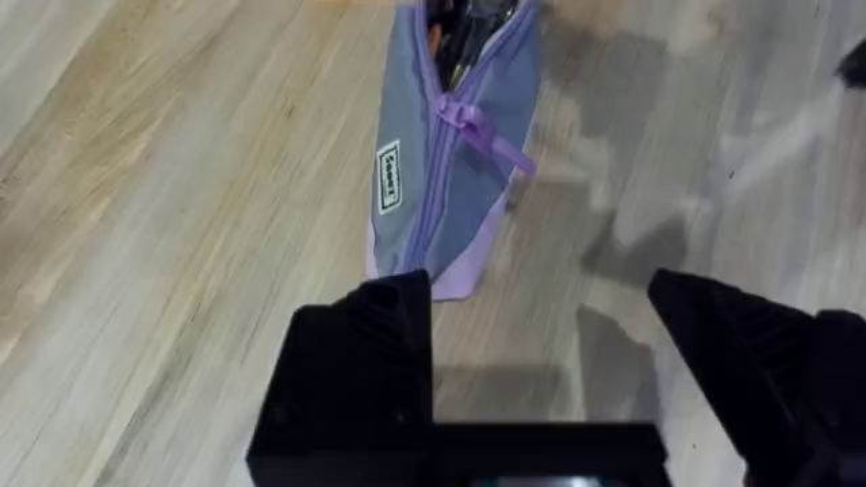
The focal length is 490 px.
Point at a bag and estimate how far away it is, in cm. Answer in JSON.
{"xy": [453, 135], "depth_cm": 24.0}
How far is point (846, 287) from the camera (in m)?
0.314
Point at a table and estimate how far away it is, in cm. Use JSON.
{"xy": [163, 204], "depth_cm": 33.7}
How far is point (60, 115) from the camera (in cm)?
35.9
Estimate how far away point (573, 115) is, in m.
0.352
